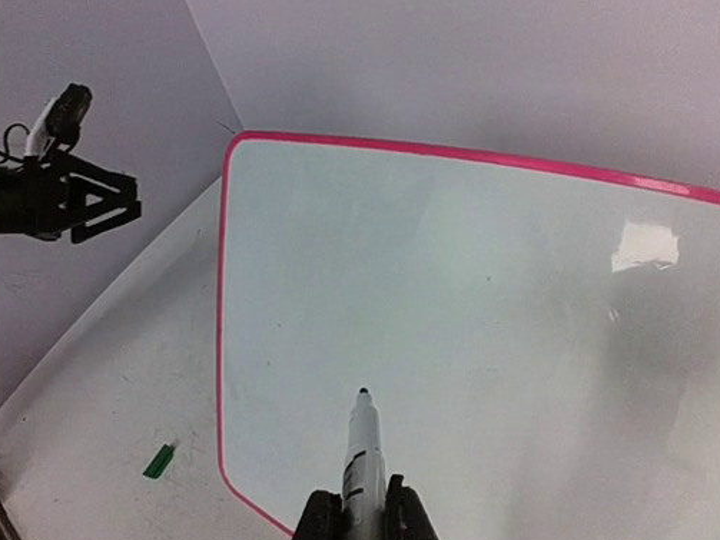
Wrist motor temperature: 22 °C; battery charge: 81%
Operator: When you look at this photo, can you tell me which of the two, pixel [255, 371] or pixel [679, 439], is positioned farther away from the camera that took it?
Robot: pixel [255, 371]
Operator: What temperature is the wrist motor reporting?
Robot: 22 °C
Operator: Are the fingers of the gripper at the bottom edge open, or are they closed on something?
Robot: They are closed around something.
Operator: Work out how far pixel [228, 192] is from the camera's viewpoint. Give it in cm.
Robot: 33.7 cm
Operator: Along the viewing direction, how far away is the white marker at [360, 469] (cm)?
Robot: 9.8 cm
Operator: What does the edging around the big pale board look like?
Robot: It is a bright pink border that curves around the board's corners.
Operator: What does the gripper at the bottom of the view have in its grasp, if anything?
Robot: A white marker
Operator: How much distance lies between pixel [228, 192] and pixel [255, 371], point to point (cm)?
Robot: 12.9 cm
